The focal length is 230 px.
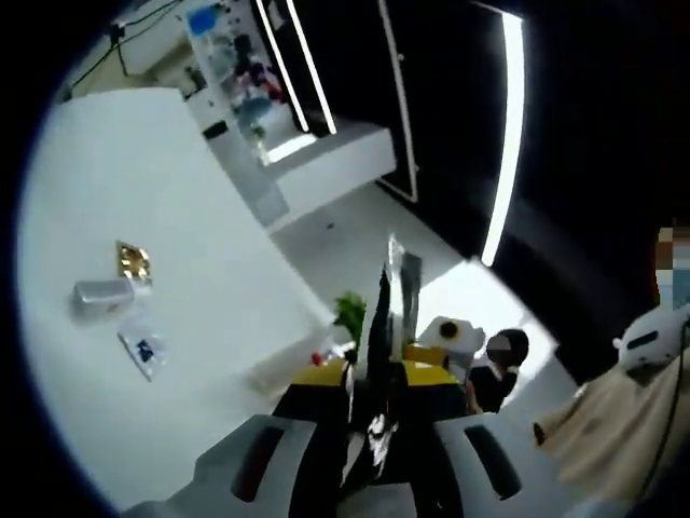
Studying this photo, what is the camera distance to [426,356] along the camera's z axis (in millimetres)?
162

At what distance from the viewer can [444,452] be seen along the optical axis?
0.148 ft

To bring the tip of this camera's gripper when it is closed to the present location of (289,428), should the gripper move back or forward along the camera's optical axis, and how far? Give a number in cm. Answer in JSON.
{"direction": "back", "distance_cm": 6.9}

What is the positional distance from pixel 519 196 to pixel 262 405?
270.1cm

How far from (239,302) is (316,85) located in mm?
4693

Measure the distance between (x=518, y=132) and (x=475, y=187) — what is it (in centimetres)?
123.6

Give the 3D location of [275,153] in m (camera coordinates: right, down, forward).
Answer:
(-2.086, -2.547, 4.484)

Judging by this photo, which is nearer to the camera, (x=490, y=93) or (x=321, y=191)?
(x=490, y=93)

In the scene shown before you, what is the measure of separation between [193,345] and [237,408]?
0.11m

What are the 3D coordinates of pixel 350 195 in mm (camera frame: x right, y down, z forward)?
(-267, -1167, 3721)

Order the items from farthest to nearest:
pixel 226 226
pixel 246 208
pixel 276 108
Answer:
pixel 276 108 > pixel 246 208 > pixel 226 226

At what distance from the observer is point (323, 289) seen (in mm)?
2860

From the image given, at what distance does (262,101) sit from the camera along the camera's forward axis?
9.305ft

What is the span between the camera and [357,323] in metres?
1.11

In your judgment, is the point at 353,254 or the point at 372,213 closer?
the point at 353,254

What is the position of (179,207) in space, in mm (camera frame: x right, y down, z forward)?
(-418, -129, 371)

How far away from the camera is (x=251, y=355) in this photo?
39.6cm

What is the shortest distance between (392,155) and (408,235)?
3.819 ft

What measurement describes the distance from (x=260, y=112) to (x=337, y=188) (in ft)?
6.83

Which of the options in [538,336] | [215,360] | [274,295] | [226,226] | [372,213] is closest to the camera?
[215,360]

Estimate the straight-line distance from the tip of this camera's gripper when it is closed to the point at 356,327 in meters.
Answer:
1.00

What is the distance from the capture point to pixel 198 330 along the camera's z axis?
0.913ft

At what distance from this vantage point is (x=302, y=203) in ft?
9.21

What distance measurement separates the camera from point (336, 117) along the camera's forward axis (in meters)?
3.77

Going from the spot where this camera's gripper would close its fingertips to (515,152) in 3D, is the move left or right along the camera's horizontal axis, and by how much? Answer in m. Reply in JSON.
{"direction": "right", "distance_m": 1.203}

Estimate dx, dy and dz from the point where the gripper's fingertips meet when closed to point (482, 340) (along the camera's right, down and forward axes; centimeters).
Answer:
(15.1, 4.6, 13.3)

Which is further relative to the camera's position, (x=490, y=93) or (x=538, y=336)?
(x=538, y=336)
